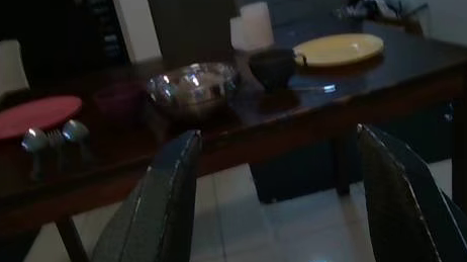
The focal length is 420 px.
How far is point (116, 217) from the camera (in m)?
0.080
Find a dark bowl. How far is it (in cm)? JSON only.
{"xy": [274, 65], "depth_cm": 76.2}
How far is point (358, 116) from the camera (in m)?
0.697
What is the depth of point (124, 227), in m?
0.074
